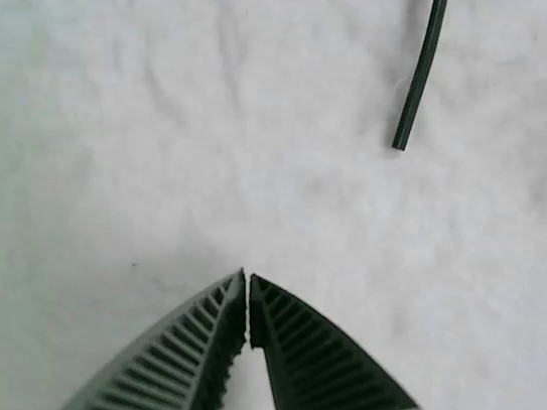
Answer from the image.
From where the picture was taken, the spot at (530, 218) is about 0.160 m away.
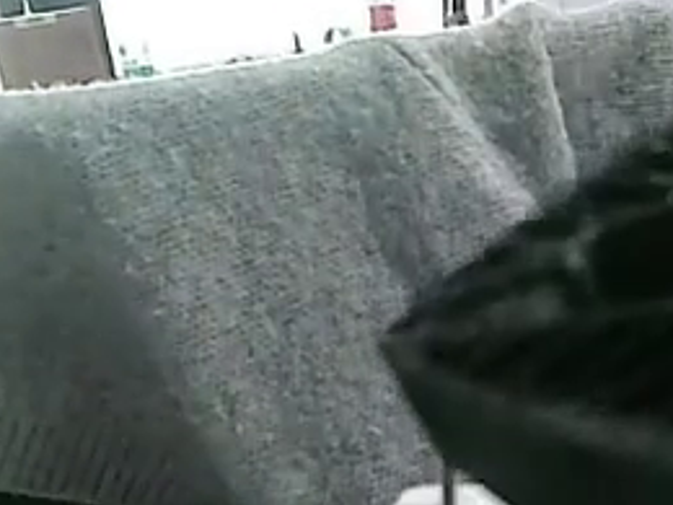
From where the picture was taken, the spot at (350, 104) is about 0.377 m away.
